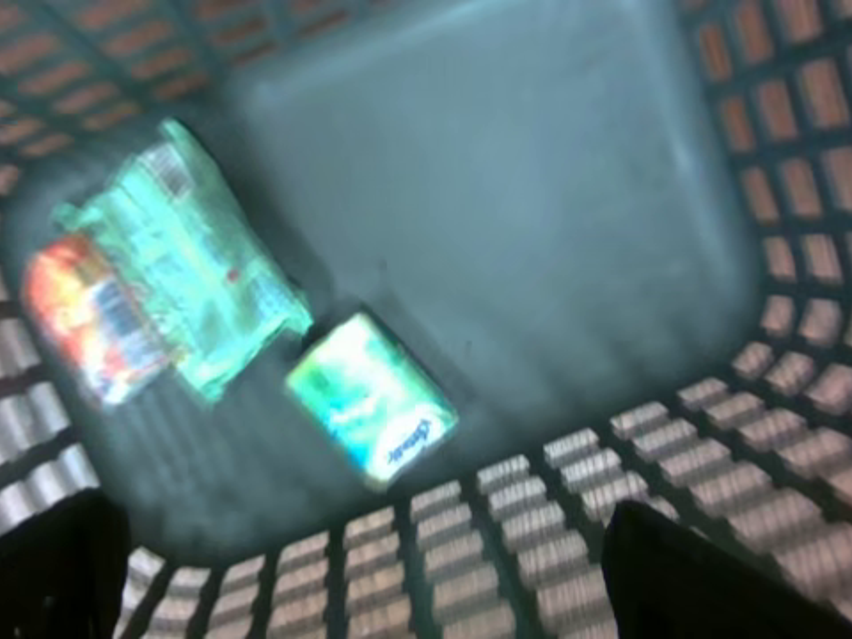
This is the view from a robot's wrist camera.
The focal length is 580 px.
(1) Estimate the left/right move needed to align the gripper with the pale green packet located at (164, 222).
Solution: left: 0.096 m
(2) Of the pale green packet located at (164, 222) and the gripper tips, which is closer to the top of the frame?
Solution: the pale green packet located at (164, 222)
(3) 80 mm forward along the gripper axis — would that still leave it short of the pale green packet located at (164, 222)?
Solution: yes
